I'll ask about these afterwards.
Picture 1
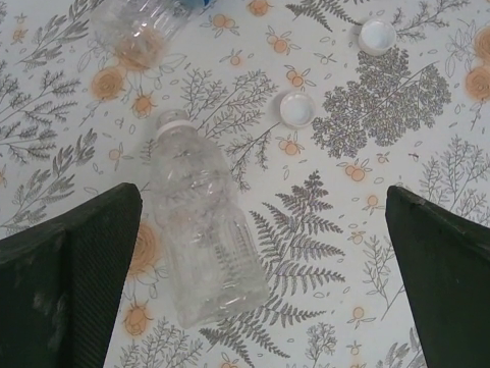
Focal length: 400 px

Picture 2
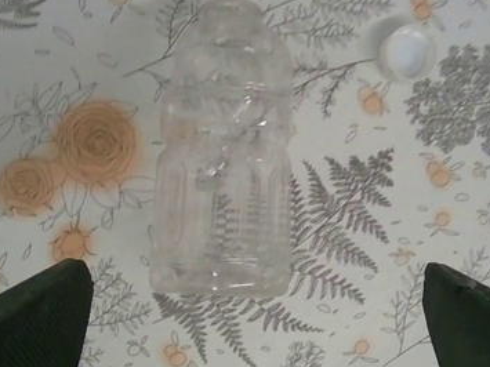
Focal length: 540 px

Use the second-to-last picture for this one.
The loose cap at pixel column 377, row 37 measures 3.3 centimetres across.
